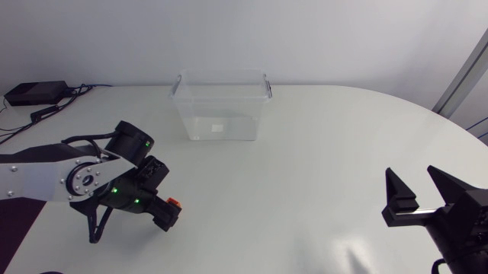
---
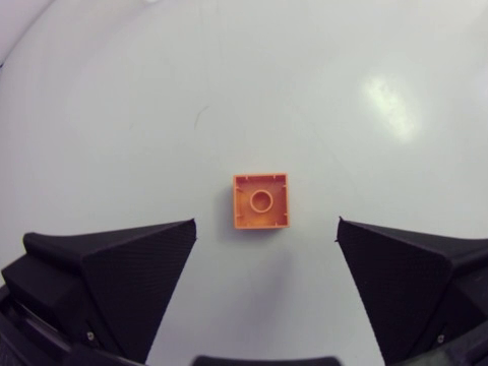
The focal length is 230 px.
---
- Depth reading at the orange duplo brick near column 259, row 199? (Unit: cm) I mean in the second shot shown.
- 13.4 centimetres.
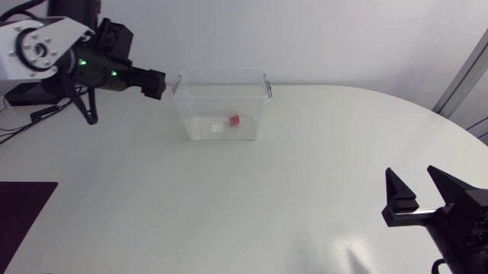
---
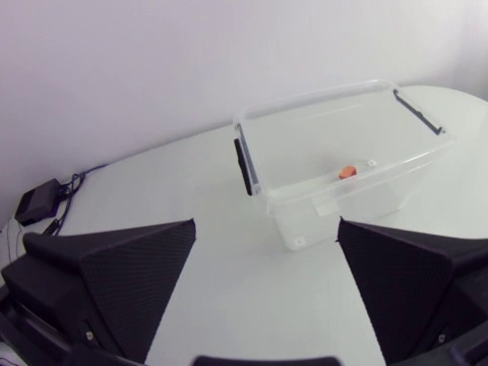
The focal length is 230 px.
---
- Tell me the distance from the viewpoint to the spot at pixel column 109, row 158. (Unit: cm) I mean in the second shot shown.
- 17.4 centimetres.
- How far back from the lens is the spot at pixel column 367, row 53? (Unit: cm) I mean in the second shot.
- 15.1 centimetres.
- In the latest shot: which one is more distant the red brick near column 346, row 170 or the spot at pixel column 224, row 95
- The spot at pixel column 224, row 95.
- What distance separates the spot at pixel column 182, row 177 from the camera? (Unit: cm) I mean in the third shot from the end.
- 16.2 centimetres.
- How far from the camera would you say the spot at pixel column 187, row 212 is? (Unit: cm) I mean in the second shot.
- 15.9 centimetres.
